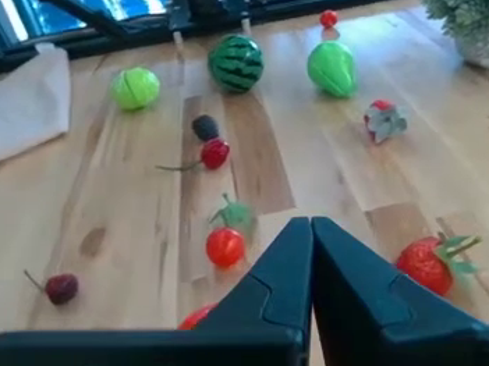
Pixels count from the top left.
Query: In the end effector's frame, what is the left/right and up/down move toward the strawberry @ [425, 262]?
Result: Right: 2.9 in, then down: 3.3 in.
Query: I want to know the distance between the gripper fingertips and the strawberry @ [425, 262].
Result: 6.3 in.
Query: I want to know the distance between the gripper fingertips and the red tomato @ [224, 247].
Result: 7.4 in.
